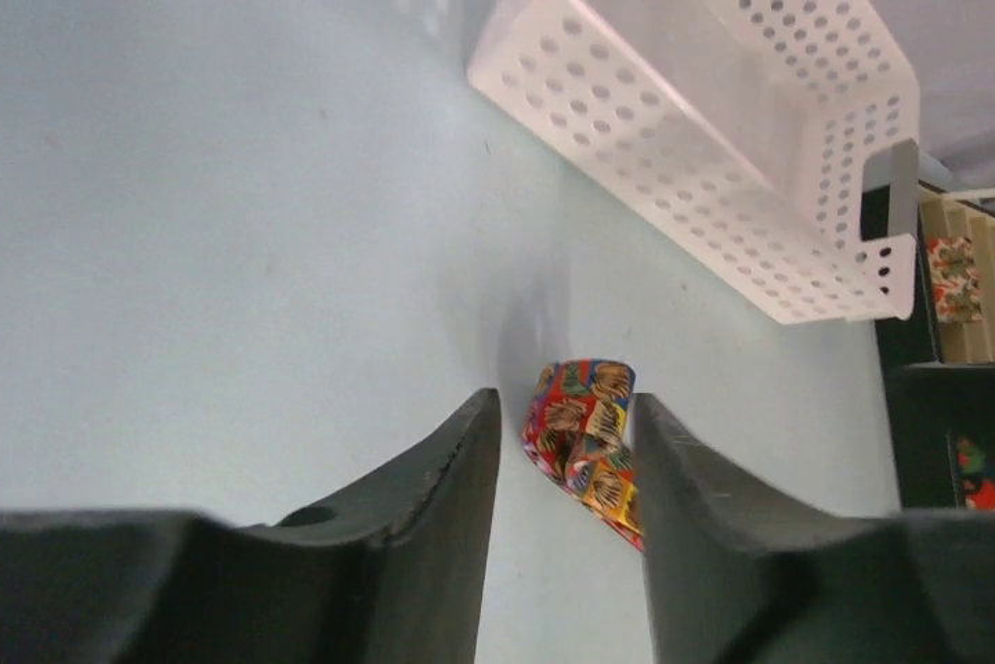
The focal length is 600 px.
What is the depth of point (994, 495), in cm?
46.1
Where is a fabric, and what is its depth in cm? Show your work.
Position in the image: (951, 249)
Edge pixels: (949, 239), (961, 322)
Size in the image = sqrt((961 - 949)**2 + (322 - 239)**2) = 84 px
Actual size ~ 6.9 cm
Depth = focal length * actual size / size in the image = 600 * 6.9 / 84 = 49.3 cm
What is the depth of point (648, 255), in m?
0.345
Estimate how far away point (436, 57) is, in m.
0.274
